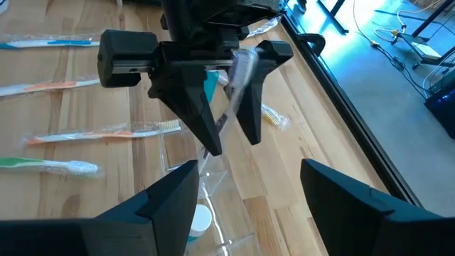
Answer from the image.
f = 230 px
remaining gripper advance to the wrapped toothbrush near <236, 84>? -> 12.4 cm along the approach axis.
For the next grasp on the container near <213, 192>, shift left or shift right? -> Left.
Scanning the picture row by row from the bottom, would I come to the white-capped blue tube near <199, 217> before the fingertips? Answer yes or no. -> Yes.
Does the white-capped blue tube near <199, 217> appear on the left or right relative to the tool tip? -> The white-capped blue tube near <199, 217>? left.
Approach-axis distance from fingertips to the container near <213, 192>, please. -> Approximately 16.5 cm.
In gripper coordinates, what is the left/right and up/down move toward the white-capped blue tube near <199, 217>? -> The gripper should go 3.8 cm left and 8.3 cm down.
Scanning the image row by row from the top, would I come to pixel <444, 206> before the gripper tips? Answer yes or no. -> No.
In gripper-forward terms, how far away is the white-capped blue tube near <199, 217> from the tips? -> It's 5.8 cm.
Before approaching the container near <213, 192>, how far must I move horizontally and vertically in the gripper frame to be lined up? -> To center the container near <213, 192> on the tool axis, the gripper moves 3.6 cm left and 13.5 cm down.
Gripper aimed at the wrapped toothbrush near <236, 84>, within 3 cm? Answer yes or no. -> Yes.
